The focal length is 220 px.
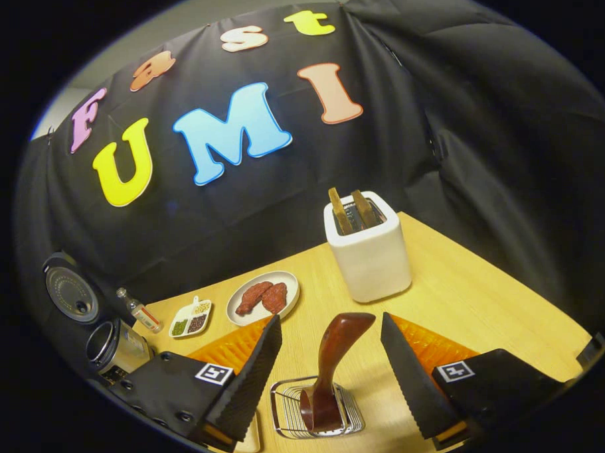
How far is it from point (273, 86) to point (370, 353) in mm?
891

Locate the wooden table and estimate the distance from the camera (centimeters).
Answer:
(474,298), 24.3 centimeters

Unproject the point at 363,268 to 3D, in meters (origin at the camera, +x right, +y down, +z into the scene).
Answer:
(0.093, 0.074, 0.314)

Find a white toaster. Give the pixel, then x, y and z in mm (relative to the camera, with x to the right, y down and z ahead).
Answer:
(370, 251), at (98, 42, 298)

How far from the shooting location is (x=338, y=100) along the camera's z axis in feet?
2.146

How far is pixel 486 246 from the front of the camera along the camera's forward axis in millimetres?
579

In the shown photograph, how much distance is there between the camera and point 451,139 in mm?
622

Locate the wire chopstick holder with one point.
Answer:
[287,409]

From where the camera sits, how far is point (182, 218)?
0.688 m

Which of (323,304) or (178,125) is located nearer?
(323,304)

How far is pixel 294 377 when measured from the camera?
26.5 centimetres

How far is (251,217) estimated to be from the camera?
724 mm

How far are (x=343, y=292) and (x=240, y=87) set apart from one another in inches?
32.05

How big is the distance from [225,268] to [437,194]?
911mm

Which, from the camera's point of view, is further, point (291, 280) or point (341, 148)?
point (341, 148)

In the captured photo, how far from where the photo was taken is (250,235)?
0.739 metres

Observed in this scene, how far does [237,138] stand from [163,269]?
64.1 cm

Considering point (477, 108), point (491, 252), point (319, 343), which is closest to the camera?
point (319, 343)

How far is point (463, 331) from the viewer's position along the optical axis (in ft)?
0.670

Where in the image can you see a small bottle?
(139,311)

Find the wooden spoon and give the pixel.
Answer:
[331, 371]

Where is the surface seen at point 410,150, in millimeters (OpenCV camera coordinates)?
(421, -348, 722)

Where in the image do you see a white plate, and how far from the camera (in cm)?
(261,296), 51.3 cm
